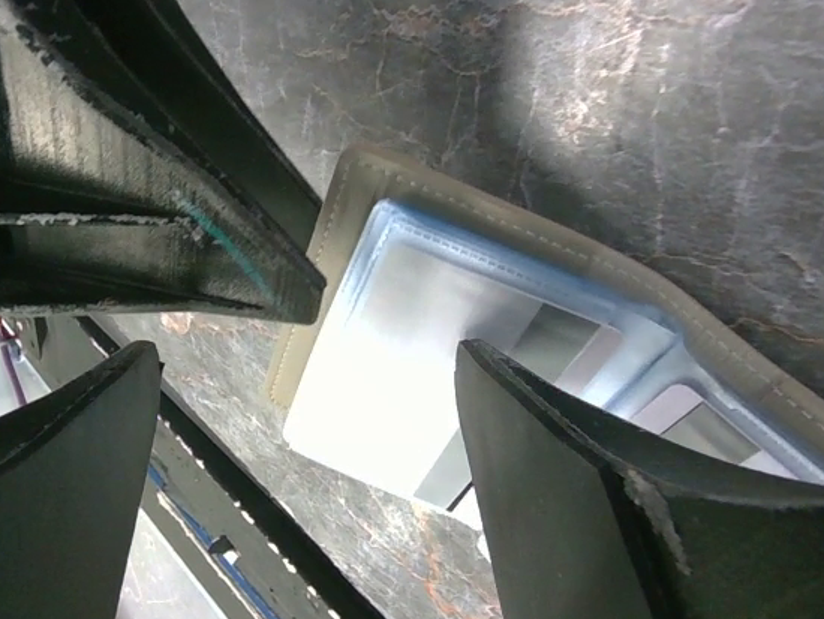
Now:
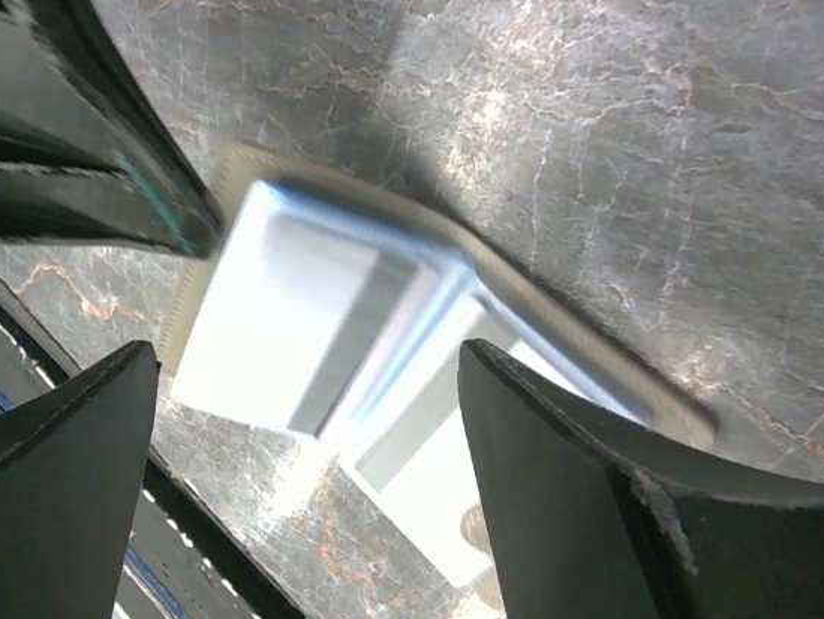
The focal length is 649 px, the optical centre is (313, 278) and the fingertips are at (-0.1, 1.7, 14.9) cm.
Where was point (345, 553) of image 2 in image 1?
[456, 593]
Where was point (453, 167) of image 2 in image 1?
[537, 115]
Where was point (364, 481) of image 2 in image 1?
[466, 514]
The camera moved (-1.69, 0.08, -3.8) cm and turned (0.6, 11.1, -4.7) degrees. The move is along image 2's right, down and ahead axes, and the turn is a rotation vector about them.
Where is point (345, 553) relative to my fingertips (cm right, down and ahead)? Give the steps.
Same point in image 1: (456, 593)
Lens distortion: small
Corrected for the turn = (456, 593) rotated by (-0.6, -11.1, 4.7) degrees = (303, 601)
Disparity in y = 601 - 553 = 48 px
Pixels from centre = 601 - 278 = 323 px
Depth = (focal length * move down - pixels from centre * move ahead) / disparity = (649 * 0.08 - 323 * (-3.8)) / 48 = (51.92 - (-1227.4)) / 48 = 1279.32 / 48 = 26.7 cm
Right of the camera = (x - centre x) * depth / focal length = (345 - 313) * 26.7 / 649 = 1.3 cm
Down from the camera = (y - centre y) * depth / focal length = (553 - 278) * 26.7 / 649 = 11.3 cm
From the fingertips = (right, down, depth) - fingertips = (1.3, 11.3, 26.7) - (-0.1, 1.7, 14.9) = (1.4, 9.6, 11.8) cm
Would closing now pinch that exact spot? no
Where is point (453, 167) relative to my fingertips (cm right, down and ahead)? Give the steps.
Same point in image 1: (537, 115)
Lens distortion: small
Corrected for the turn = (537, 115) rotated by (-0.6, -11.1, 4.7) degrees = (415, 143)
Disparity in x = 415 - 453 = -38 px
Pixels from centre = 415 - 313 = 102 px
Depth = (focal length * move right - pixels from centre * move ahead) / disparity = (649 * (-1.69) - 102 * (-3.8)) / (-38) = (-1096.81 - (-387.6)) / (-38) = -709.21 / (-38) = 18.7 cm
Right of the camera = (x - centre x) * depth / focal length = (453 - 313) * 18.7 / 649 = 4.0 cm
Down from the camera = (y - centre y) * depth / focal length = (167 - 278) * 18.7 / 649 = -3.2 cm
From the fingertips = (right, down, depth) - fingertips = (4.0, -3.2, 18.7) - (-0.1, 1.7, 14.9) = (4.1, -4.9, 3.8) cm
Would closing now pinch that exact spot? no
